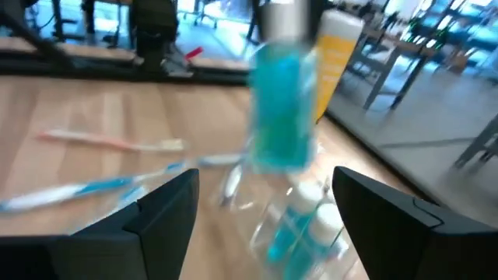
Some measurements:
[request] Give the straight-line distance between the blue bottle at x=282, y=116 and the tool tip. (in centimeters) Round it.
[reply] 3 centimeters.
